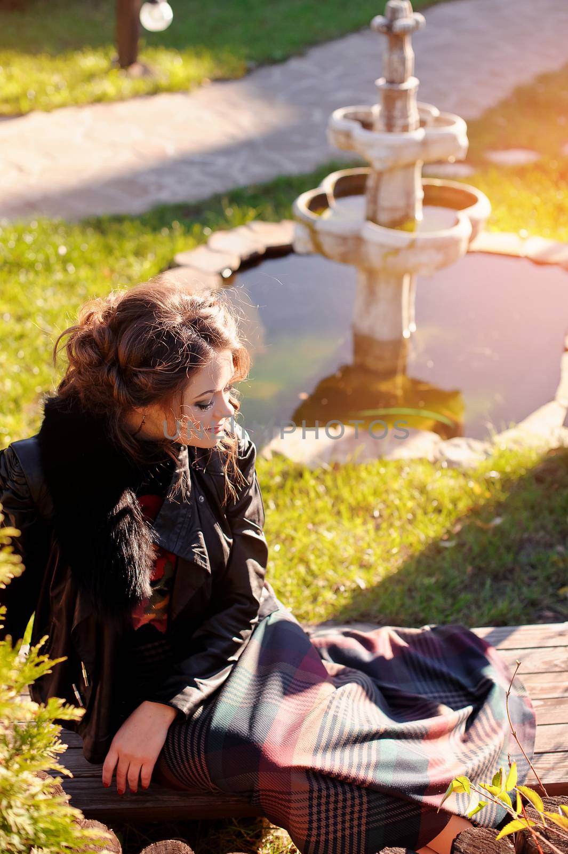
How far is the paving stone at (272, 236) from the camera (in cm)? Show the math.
Endpoints: (245, 225), (294, 224)
Physical size: about 29.9 cm
Size in pixels = sqrt((294 - 245)^2 + (225 - 224)^2) = 49 px
Focal length: about 830 px
Depth = focal length * physical size / size in pixels = 830 * 29.9 / 49 = 506.5 cm
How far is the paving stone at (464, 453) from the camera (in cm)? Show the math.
Endpoints: (438, 447), (490, 453)
Physical size: about 22.5 cm
Size in pixels = sqrt((490 - 438)^2 + (453 - 447)^2) = 52 px
Depth = focal length * physical size / size in pixels = 830 * 22.5 / 52 = 359.1 cm
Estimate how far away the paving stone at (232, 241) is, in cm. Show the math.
Endpoints: (213, 233), (263, 253)
Physical size: about 32.3 cm
Size in pixels = sqrt((263 - 213)^2 + (253 - 233)^2) = 54 px
Depth = focal length * physical size / size in pixels = 830 * 32.3 / 54 = 496.5 cm
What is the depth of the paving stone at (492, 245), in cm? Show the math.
Endpoints: (471, 241), (523, 246)
Physical size: about 30.2 cm
Size in pixels = sqrt((523 - 471)^2 + (246 - 241)^2) = 52 px
Depth = focal length * physical size / size in pixels = 830 * 30.2 / 52 = 482.0 cm
